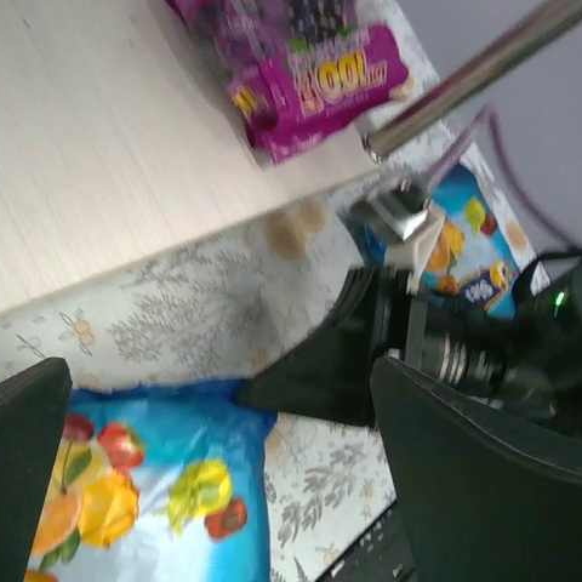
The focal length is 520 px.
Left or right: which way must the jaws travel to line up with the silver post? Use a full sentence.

In the photo, the silver post is found to the right of the gripper.

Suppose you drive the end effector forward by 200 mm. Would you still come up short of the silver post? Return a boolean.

True

